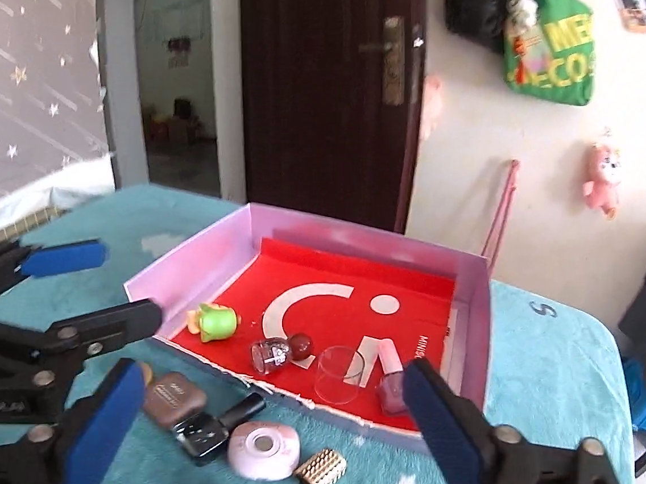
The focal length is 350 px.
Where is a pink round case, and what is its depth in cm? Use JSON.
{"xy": [266, 450], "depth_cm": 21.6}
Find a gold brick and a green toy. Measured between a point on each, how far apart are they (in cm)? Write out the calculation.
Gold brick: at (321, 468), depth ≈ 20.2 cm
Green toy: at (218, 322), depth ≈ 31.5 cm
Offset across the image ≈ 11.7 cm
Depth offset = 31.5 - 20.2 = 11.3 cm
Total distance = √(offset across the image² + depth offset²) = √(11.7² + 11.3²) = 16.3 cm
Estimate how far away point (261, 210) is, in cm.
45.4
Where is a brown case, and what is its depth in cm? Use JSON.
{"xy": [175, 397], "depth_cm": 25.9}
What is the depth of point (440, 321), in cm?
34.2
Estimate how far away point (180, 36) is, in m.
3.702
